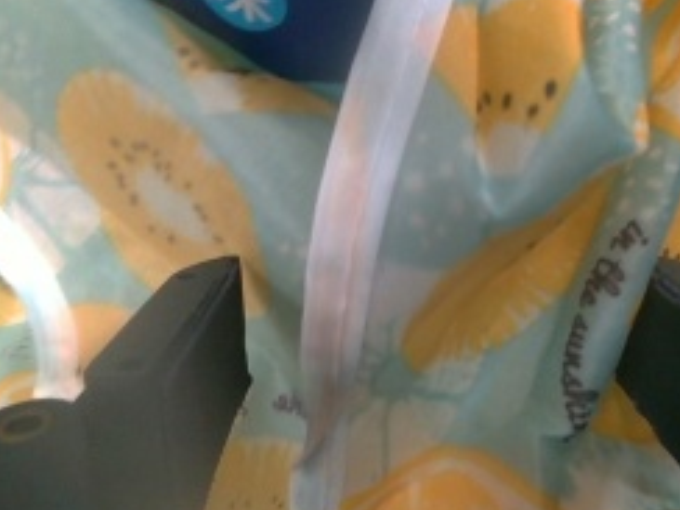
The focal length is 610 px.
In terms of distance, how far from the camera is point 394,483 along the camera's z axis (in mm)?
97

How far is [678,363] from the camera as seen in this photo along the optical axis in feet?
0.25

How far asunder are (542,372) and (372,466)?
30mm

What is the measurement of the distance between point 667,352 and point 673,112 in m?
0.03

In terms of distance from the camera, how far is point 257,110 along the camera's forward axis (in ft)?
0.31

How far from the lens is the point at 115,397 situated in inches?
2.58

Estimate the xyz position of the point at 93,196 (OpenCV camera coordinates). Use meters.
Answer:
(-0.038, -0.009, 0.097)

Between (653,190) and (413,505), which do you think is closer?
(653,190)

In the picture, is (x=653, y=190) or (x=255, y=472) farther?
(x=255, y=472)

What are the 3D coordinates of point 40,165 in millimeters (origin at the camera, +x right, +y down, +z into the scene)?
(-47, -14, 98)

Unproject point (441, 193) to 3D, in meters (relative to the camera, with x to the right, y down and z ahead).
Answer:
(0.014, -0.008, 0.080)

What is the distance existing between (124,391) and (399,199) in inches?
1.58

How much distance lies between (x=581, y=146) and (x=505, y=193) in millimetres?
12

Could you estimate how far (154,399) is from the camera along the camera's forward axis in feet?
0.22

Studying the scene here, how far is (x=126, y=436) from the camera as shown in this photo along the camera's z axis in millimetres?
66

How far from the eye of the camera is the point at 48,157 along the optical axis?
0.318ft

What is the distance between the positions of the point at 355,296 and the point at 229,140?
0.108 ft

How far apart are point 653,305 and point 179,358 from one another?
0.06 metres

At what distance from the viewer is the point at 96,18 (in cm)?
9.7

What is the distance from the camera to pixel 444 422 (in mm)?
96
